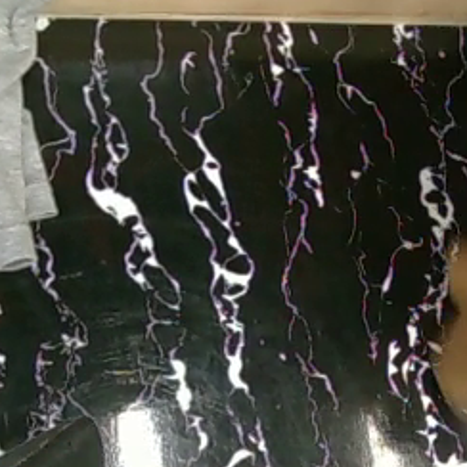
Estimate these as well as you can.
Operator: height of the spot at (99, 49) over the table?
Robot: approx. 0.0 cm
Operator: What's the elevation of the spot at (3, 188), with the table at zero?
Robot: approx. 2.3 cm
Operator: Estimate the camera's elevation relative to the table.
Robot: approx. 41.1 cm
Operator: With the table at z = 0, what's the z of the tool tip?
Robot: approx. 27.5 cm
